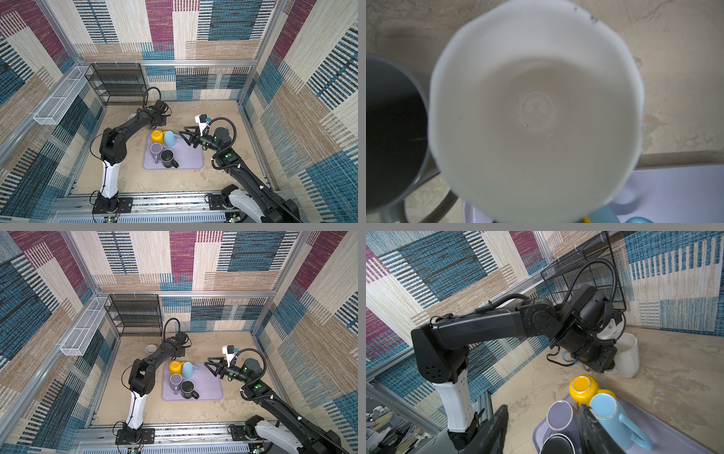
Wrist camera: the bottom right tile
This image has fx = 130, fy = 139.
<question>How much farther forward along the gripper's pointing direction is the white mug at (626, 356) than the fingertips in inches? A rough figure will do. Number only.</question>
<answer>8</answer>
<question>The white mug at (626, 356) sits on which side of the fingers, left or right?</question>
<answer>right</answer>
